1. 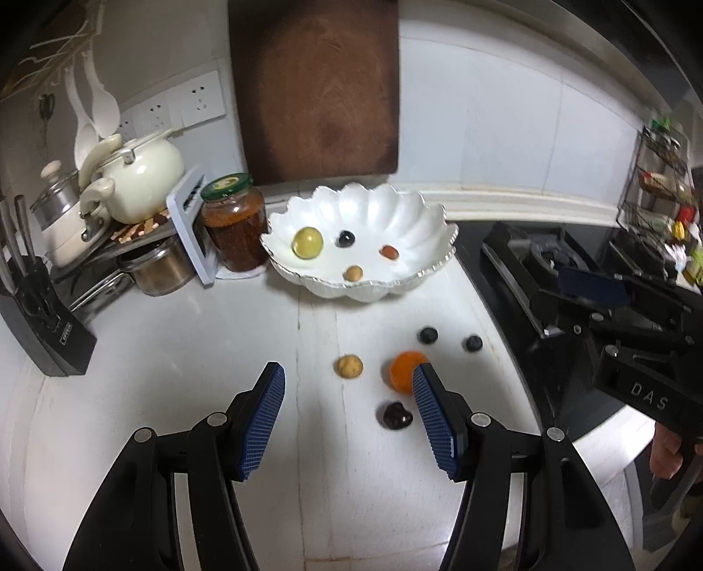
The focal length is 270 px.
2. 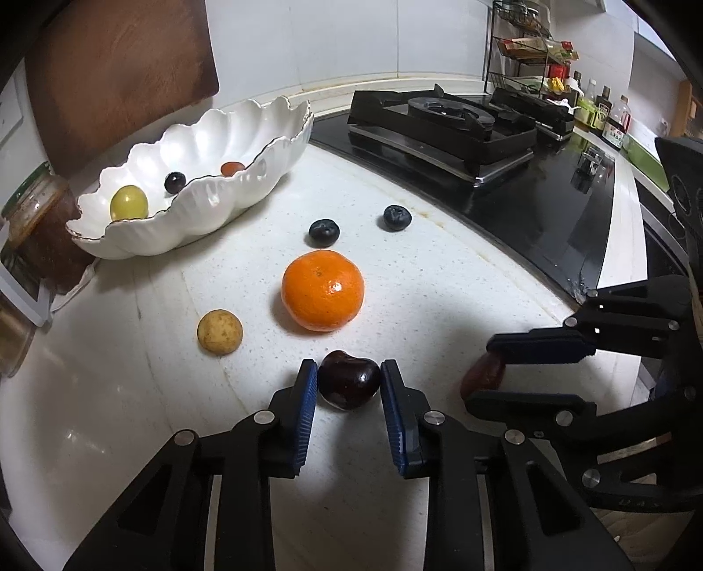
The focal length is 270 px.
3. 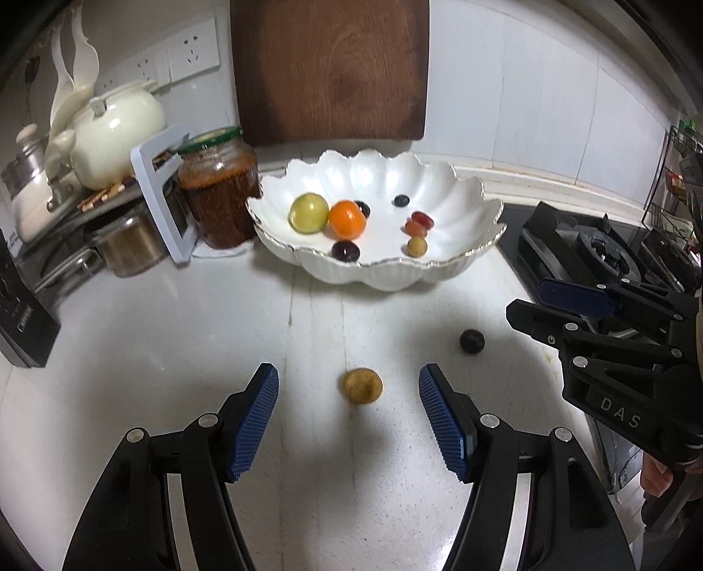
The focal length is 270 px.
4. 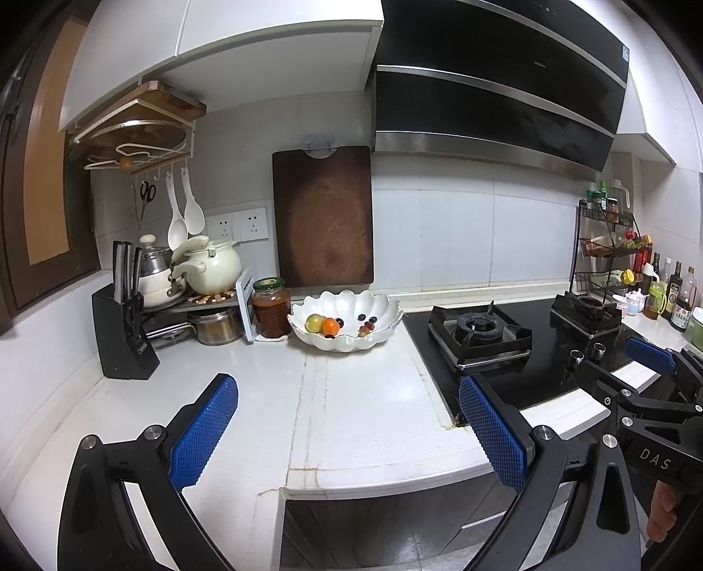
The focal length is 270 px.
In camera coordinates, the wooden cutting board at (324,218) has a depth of 28.1 in.
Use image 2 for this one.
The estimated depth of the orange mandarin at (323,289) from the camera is 5.3 in.
